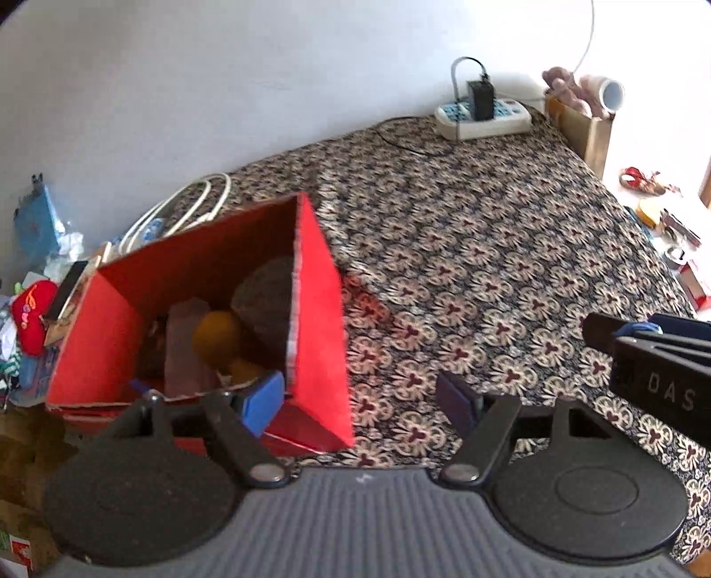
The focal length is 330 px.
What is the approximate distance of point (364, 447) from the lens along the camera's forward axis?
258 millimetres

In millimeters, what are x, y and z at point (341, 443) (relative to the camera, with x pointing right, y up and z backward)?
(-20, -117, -243)

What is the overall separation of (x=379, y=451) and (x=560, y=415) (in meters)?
0.206

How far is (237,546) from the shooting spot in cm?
3.8

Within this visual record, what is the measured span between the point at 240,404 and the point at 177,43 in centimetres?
65.9

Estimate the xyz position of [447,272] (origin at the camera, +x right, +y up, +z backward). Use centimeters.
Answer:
(8.6, 2.4, -34.6)

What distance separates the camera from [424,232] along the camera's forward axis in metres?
0.388

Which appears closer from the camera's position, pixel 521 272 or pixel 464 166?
pixel 521 272

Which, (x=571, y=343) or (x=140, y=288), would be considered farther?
(x=140, y=288)

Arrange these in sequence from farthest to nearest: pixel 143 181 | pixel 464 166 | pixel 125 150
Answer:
pixel 143 181, pixel 125 150, pixel 464 166

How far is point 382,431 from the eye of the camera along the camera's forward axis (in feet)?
0.864

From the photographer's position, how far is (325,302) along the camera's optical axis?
27.3 cm

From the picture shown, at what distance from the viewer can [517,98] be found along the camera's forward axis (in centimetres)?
55.6

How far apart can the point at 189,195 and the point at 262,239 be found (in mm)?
428

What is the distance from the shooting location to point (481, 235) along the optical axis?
14.51 inches

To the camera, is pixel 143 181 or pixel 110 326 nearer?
pixel 110 326

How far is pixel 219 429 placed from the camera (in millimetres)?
73

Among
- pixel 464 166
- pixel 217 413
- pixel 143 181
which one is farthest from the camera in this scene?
pixel 143 181

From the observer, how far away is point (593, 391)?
23.4 cm

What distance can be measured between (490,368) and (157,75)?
727 millimetres

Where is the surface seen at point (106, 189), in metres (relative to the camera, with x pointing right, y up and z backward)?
(-0.631, 0.257, -0.586)

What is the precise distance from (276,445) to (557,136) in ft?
1.995

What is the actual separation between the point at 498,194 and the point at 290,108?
0.420m
